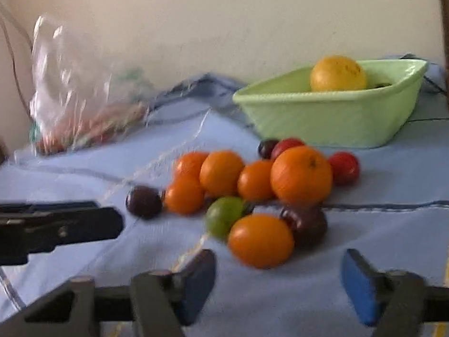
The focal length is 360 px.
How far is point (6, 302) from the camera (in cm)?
21.4
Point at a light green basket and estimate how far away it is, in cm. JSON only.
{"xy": [281, 106], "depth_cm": 31.5}
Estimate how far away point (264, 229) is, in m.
0.191
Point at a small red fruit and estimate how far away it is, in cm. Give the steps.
Pixel: (345, 166)
Endpoints: (341, 151), (350, 185)
Span in the image = sqrt((350 - 341)^2 + (185 - 151)^2) = 35 px
Physical span ≈ 2.5 cm
Distance = focal length * physical span / span in the image = 360 * 2.5 / 35 = 25.7 cm
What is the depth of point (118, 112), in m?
0.536
